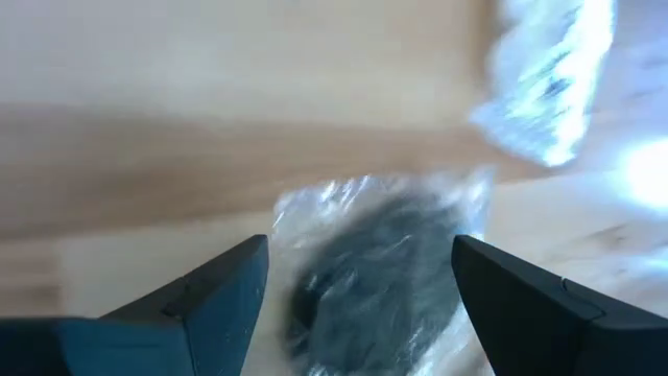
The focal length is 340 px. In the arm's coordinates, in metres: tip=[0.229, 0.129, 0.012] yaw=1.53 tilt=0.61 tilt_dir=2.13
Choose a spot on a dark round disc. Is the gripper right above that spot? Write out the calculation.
Dark round disc: pixel (382, 266)
Where the gripper would land: (331, 239)
Gap right in the picture ≈ 0.025 m
Gap up in the picture ≈ -0.014 m
Picture right, in the arm's axes = (cos(yaw), sin(yaw)) = (cos(1.53), sin(1.53)) = (0.041, 0.999)
Picture up, in the arm's axes = (-sin(yaw), cos(yaw)) = (-0.999, 0.041)
Move = gap right * picture right + gap up * picture up = 0.025 * (0.041, 0.999) + (-0.014) * (-0.999, 0.041) = (0.015, 0.024) m
New position = tip + move = (0.229, 0.129) + (0.015, 0.024) = (0.244, 0.153) m
Length of the move = sqrt(0.015^2 + 0.024^2) = 0.028 m
Lined up (within 0.02 m)? 0.028 >= 0.02, so no
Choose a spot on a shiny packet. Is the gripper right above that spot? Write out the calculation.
Shiny packet: pixel (553, 77)
Where the gripper would land: (331, 239)
Gap right in the picture ≈ 0.104 m
Gap up in the picture ≈ 0.070 m
Picture right, in the arm's axes = (cos(yaw), sin(yaw)) = (cos(1.53), sin(1.53)) = (0.041, 0.999)
Picture up, in the arm's axes = (-sin(yaw), cos(yaw)) = (-0.999, 0.041)
Move = gap right * picture right + gap up * picture up = 0.104 * (0.041, 0.999) + 0.070 * (-0.999, 0.041) = (-0.066, 0.107) m
New position = tip + move = (0.229, 0.129) + (-0.066, 0.107) = (0.163, 0.236) m
Length of the move = sqrt((-0.066)^2 + 0.107^2) = 0.126 m
Lined up (within 0.02 m)? 0.126 >= 0.02, so no
